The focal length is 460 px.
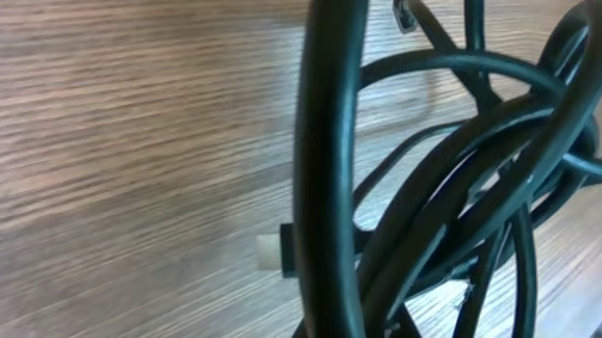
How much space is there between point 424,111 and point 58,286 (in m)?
0.20

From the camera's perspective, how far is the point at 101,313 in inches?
7.09

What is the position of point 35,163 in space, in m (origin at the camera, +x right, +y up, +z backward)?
(-0.084, 0.002, -0.156)

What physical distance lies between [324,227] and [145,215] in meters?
0.13

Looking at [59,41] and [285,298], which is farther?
[285,298]

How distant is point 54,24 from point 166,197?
0.07 m

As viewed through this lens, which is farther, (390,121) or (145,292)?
(390,121)

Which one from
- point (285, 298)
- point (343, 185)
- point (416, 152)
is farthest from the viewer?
point (416, 152)

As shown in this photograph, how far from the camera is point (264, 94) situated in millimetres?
198

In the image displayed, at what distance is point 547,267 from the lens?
0.44 metres

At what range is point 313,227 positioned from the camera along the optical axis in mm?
63

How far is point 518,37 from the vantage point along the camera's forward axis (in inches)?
12.09

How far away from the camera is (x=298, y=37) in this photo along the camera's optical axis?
202 millimetres

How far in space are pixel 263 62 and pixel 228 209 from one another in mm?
64

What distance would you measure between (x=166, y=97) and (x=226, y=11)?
41mm

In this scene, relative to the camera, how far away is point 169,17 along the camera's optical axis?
0.553 feet

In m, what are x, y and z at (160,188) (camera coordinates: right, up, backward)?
(-0.053, -0.007, -0.182)

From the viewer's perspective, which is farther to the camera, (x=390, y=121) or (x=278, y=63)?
(x=390, y=121)

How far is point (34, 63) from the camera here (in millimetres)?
149

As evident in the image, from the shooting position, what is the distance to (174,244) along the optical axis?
0.19 meters

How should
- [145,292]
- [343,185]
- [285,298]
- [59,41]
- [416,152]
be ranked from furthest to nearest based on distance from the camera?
[416,152]
[285,298]
[145,292]
[59,41]
[343,185]

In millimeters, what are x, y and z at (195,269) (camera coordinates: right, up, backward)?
(-43, -42, -199)

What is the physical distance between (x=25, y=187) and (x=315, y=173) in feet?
0.42
